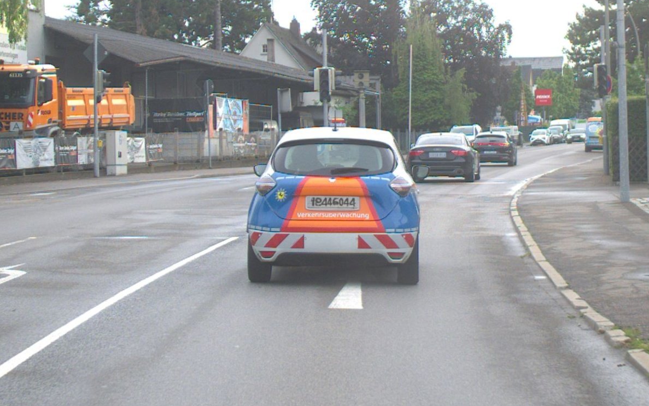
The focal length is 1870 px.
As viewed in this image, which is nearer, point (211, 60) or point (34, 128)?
point (34, 128)

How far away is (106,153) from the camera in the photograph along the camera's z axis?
184 feet

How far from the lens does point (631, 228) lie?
83.7 feet

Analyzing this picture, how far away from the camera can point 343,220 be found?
17.6 metres

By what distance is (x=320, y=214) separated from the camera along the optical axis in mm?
17615

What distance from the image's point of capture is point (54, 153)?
51.8 meters

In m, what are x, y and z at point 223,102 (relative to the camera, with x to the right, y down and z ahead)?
(-3.98, -3.94, 73.71)

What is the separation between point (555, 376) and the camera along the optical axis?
11.5m

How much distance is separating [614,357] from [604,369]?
692 millimetres

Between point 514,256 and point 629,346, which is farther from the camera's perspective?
point 514,256

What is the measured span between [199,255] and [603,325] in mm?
7806

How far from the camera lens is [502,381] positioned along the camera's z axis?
37.2 feet

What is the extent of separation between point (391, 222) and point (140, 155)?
41.5m

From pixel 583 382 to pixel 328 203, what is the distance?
22.2ft

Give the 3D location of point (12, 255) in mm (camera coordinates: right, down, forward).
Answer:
(-3514, 590, 21033)

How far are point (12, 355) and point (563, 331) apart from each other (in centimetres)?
421

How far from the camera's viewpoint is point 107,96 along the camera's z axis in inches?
2353

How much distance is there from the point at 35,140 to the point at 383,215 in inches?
1334

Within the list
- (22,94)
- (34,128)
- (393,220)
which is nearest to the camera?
(393,220)

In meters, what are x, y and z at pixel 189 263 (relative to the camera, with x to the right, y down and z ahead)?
(-1.45, 0.64, 20.10)

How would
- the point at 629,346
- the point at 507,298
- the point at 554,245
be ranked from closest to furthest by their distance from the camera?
the point at 629,346
the point at 507,298
the point at 554,245

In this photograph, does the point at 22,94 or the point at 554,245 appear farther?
the point at 22,94

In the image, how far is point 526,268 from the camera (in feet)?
65.3
